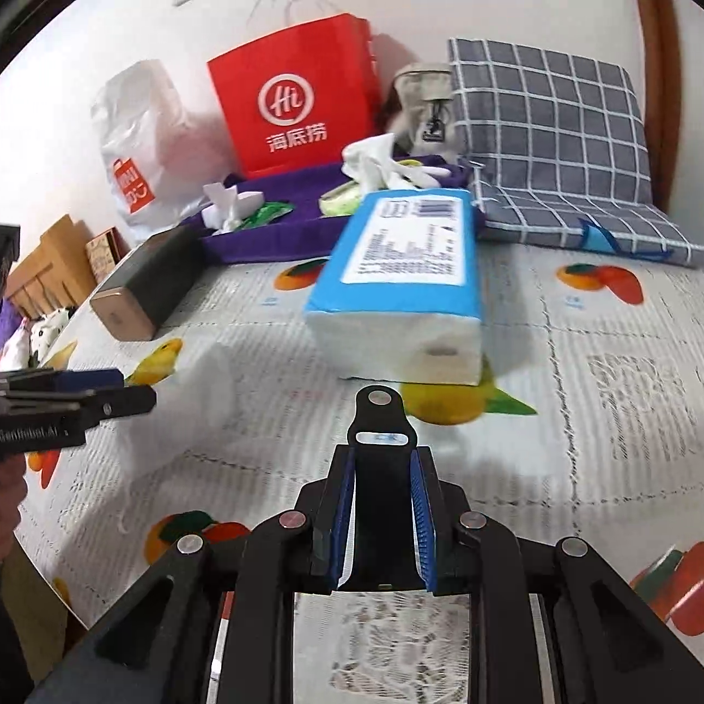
What width must the gripper clear to close on the blue tissue pack? -> 8.7 centimeters
Give me the range from the camera to the blue tissue pack. -> 16.5 centimeters
Nearer to camera: the pouch, or the black strap? -> the black strap
